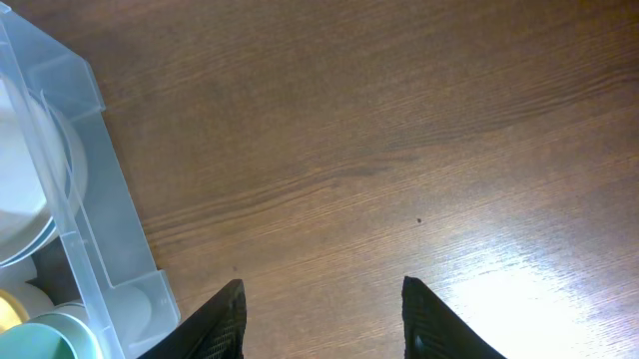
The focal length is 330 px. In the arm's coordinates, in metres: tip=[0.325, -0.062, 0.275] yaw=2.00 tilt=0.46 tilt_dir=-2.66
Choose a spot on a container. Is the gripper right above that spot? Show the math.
Container: at (63, 95)
Spot straight below the gripper: (323, 215)
Gap right in the image ≈ -0.293 m
Gap up in the image ≈ 0.134 m
Image right, in the arm's axes = (cos(yaw), sin(yaw)) = (cos(2.00), sin(2.00)) = (-0.416, 0.909)
Image up, in the arm's axes = (-sin(yaw), cos(yaw)) = (-0.909, -0.416)
Move = gap right × image right + gap up × image up = -0.293 × (-0.416, 0.909) + 0.134 × (-0.909, -0.416) = (0.000, -0.322) m
New position = tip + move = (0.325, -0.062) + (0.000, -0.322) = (0.325, -0.384) m
Distance to move = √(0.000² + (-0.322)²) = 0.322 m
Lined up (within 0.02 m)? 0.322 ≥ 0.02, so no
